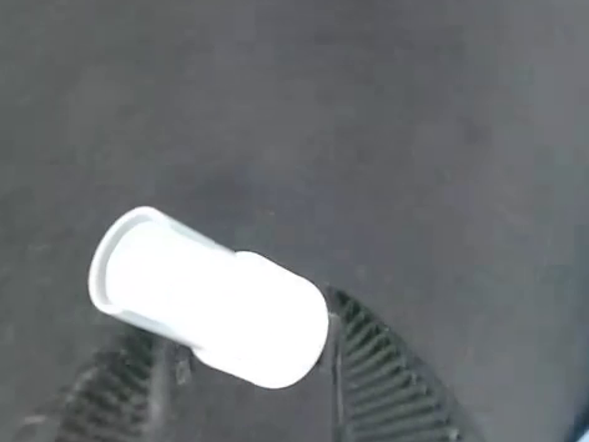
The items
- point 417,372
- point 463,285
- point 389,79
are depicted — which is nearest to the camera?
point 417,372

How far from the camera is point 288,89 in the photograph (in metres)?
0.127

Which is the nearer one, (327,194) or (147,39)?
(147,39)

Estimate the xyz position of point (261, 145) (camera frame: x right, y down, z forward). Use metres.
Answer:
(-0.007, -0.017, 0.127)

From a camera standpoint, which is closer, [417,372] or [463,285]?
[417,372]

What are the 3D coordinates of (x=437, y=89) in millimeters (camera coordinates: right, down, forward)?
(36, -34, 148)

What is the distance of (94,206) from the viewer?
0.371 feet

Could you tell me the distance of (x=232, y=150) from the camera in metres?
0.124

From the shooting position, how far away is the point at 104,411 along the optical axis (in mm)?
92

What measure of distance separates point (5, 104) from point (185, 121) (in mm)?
34

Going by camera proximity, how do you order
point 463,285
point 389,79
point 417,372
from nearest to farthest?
1. point 417,372
2. point 389,79
3. point 463,285

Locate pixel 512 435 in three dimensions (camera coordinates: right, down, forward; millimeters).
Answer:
(81, 80, 213)

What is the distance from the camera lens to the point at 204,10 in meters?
0.112

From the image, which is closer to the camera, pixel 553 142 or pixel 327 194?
pixel 327 194

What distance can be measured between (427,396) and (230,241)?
0.186ft

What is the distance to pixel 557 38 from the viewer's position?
16.3 cm

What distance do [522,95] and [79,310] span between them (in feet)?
0.426

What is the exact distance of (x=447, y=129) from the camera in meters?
0.153

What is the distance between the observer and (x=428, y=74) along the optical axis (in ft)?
0.475

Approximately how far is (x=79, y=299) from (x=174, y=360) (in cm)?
2.6

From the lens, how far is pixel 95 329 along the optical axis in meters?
0.121

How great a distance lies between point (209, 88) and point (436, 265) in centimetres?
8.7

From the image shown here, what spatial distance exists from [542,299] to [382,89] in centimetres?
10.3
